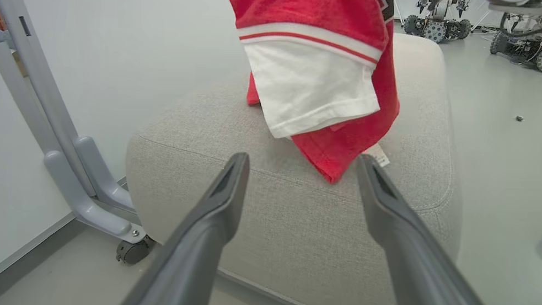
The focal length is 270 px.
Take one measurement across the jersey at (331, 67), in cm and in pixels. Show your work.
Real size ≈ 15.0 cm
Endpoints: (251, 71), (393, 65)
Size in the image = √((393 - 251)² + (71 - 65)²) = 142 px
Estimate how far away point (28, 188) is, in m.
0.53
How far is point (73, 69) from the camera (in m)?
0.57
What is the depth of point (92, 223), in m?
0.61
